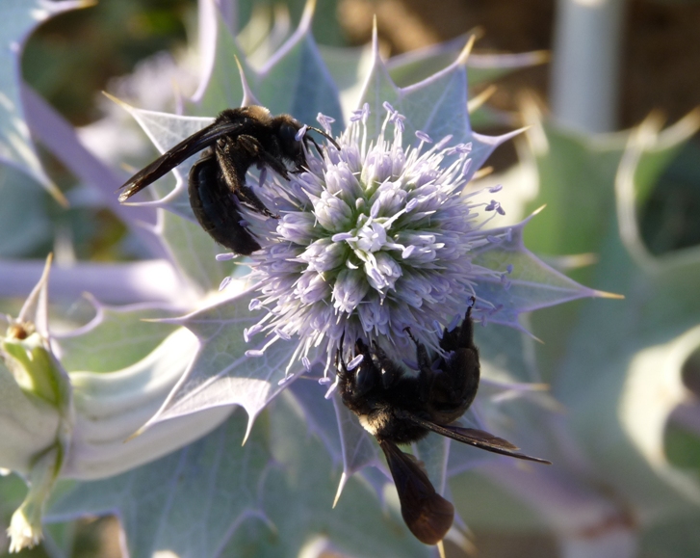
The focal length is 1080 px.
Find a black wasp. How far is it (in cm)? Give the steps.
Position in the image: (419, 416)
Edges: (407, 330), (434, 544)
Size in the image = sqrt((434 - 407)^2 + (544 - 330)^2) = 216 px
Real size ≈ 1.9 cm
Distance from the camera = focal length * real size / size in the image = 1080 * 1.9 / 216 = 9.5 cm
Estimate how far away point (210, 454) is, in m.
0.117
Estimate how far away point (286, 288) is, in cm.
9.5
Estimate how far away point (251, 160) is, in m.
0.095
